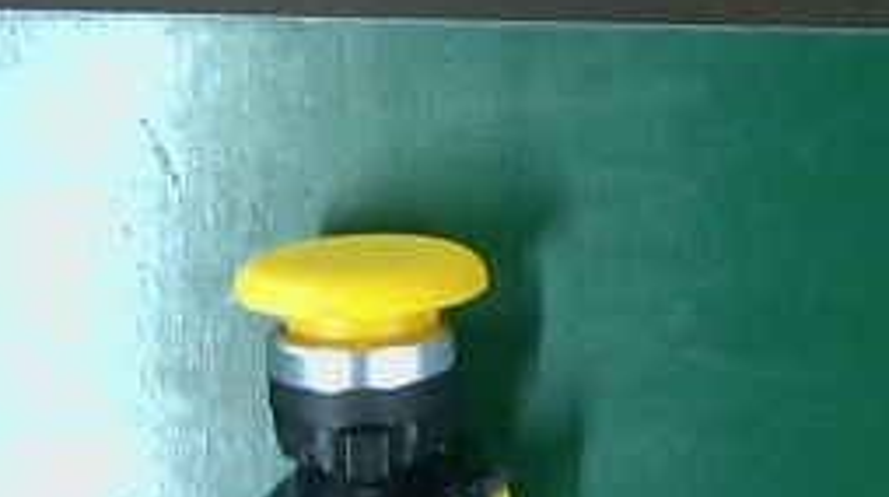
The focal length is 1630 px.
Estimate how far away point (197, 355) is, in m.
0.278
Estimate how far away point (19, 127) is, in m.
0.278
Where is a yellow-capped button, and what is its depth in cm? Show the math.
Position in the image: (344, 292)
Opposite edges: (236, 292), (481, 292)
Size in the image = 481 - 236 = 245 px
Actual size ≈ 3.8 cm
Distance from the camera = focal length × actual size / size in the image = 1630 × 3.8 / 245 = 25.3 cm
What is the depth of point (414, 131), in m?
0.274
